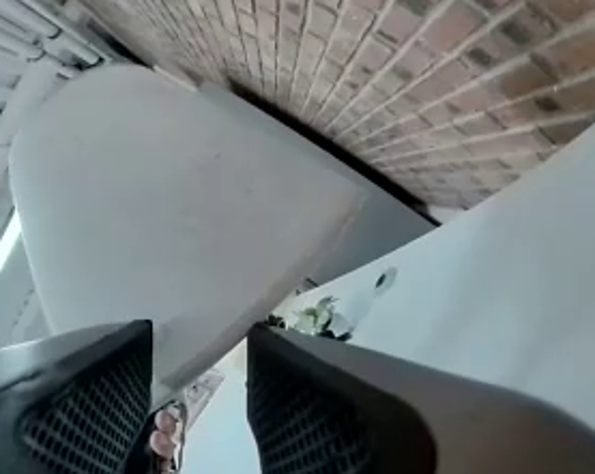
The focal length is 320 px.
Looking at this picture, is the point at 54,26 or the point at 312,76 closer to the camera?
the point at 312,76

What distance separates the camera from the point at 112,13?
1.278 metres

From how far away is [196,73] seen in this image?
1746 millimetres

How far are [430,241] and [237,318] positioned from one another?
491mm

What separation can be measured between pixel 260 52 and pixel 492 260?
805 mm

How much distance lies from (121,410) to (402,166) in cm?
124.2

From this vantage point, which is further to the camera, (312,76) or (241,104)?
(241,104)

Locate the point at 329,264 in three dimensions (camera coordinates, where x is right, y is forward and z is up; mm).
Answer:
(140, 1469, -121)

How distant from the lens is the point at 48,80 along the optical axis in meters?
1.740

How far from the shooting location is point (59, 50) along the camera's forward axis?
4.813 ft

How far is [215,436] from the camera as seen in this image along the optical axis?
870 millimetres

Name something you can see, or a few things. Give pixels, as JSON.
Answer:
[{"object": "shade", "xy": [151, 198]}]

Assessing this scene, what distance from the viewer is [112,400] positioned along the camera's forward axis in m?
0.090

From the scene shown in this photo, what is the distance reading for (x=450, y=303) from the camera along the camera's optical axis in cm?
43.2

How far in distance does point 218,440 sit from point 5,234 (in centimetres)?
269.5

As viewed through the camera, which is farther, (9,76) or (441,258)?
(9,76)

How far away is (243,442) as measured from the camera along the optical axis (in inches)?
28.21

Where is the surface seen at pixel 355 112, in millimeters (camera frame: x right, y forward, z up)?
(185, 945, 362)
